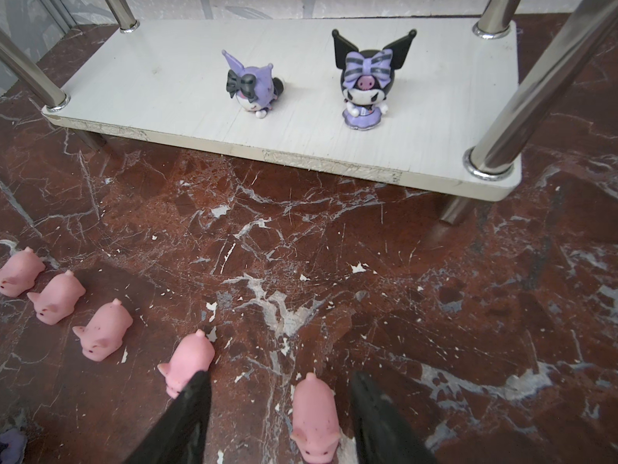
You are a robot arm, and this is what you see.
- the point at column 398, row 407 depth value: 19.7 cm.
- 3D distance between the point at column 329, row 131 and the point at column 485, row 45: 17.1 cm.
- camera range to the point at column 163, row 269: 25.4 cm.
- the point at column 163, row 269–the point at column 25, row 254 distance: 15.4 cm.
